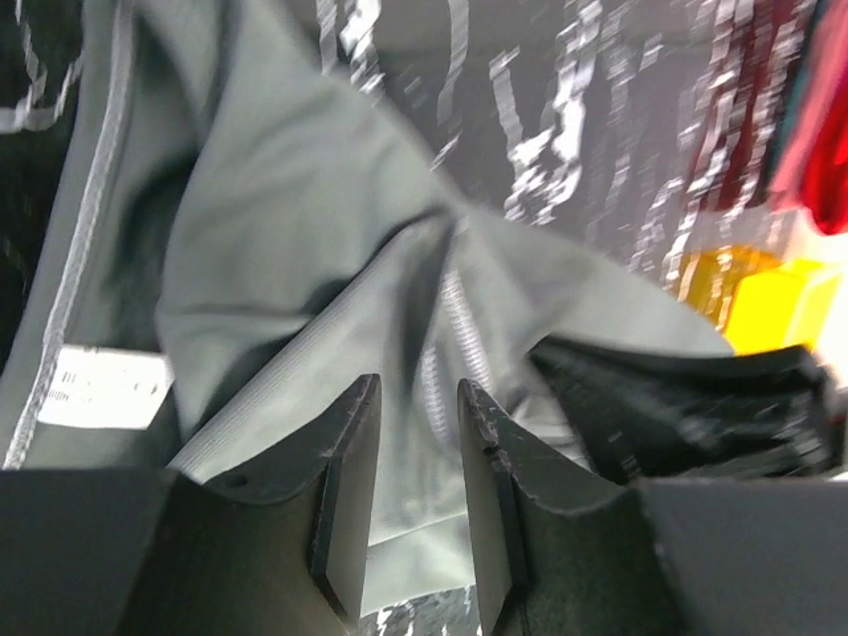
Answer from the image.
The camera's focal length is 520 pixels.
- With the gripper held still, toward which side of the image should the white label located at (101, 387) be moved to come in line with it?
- Right
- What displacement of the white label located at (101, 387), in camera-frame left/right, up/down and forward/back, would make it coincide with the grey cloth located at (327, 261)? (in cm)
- Right: 5.7 cm; up: 3.9 cm; forward: 3.7 cm
